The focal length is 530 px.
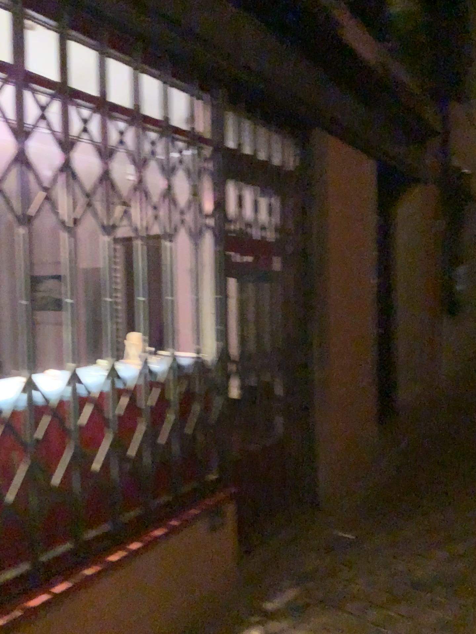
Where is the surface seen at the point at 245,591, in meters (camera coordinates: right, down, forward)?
(0.04, 1.19, 2.23)

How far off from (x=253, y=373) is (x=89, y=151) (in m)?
1.47

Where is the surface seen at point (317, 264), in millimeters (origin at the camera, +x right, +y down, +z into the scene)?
(470, -264, 3098)

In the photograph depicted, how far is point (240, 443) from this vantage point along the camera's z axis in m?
2.71

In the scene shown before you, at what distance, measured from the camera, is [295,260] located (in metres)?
2.94

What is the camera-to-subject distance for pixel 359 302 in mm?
3760

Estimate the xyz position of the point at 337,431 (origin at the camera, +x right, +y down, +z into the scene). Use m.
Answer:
(0.64, 0.77, 3.37)

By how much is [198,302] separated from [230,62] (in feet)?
3.42

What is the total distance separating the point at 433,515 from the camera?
2.89m

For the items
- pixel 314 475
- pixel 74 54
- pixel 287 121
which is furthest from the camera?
pixel 314 475

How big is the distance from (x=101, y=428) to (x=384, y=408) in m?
3.38

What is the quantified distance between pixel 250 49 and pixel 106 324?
1988 millimetres

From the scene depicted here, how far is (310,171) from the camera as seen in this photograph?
3.05 metres

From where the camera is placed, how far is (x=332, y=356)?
3.28 m

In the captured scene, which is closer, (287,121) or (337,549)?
(337,549)

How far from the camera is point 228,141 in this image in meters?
2.43

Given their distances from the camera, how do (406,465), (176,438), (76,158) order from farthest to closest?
(406,465)
(176,438)
(76,158)

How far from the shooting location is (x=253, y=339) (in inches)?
109

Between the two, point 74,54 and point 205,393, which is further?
point 205,393

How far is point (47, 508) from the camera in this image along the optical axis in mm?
1650

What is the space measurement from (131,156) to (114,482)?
3.80 feet

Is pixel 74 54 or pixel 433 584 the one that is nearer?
pixel 74 54

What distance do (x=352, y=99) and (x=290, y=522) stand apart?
2623 mm
